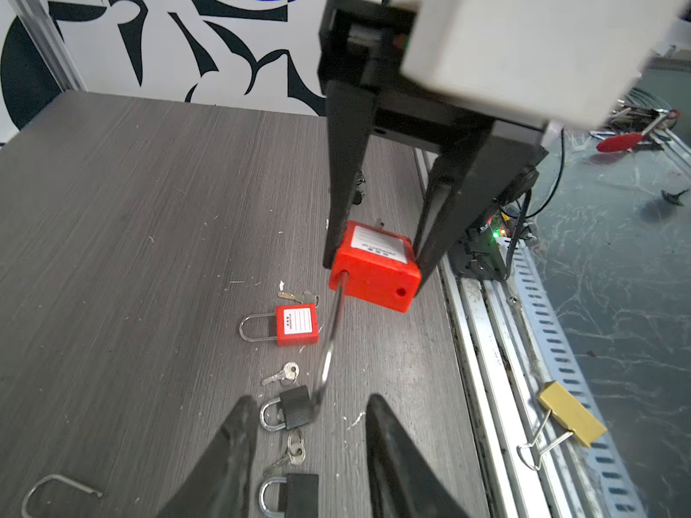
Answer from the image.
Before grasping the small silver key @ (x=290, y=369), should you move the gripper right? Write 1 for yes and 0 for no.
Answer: 0
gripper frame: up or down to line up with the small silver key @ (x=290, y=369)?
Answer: down
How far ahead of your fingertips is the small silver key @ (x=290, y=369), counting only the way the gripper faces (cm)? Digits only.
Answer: 16.3
